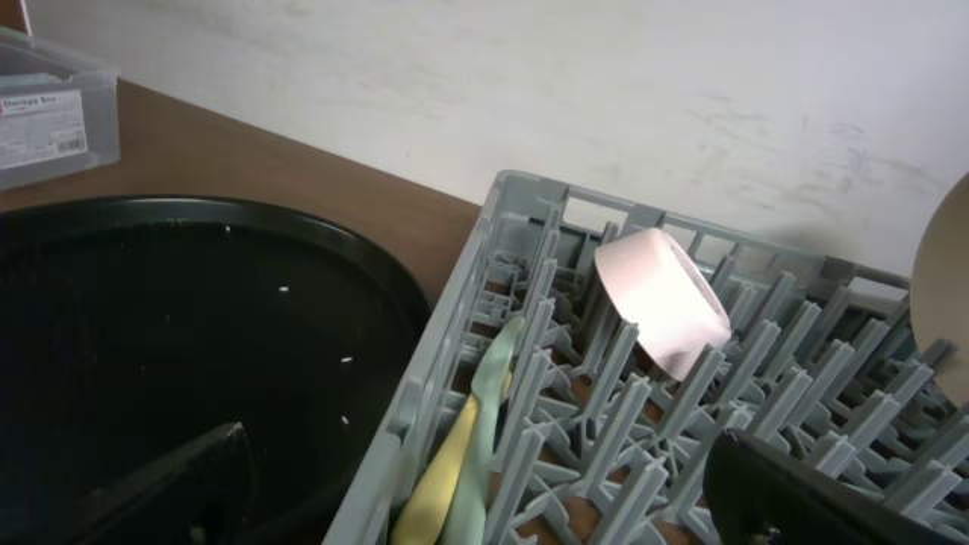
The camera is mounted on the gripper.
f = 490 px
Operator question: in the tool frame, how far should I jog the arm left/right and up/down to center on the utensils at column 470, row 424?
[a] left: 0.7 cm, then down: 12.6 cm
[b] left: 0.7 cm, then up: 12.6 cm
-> a
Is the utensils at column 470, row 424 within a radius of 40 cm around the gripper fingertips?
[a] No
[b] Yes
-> b
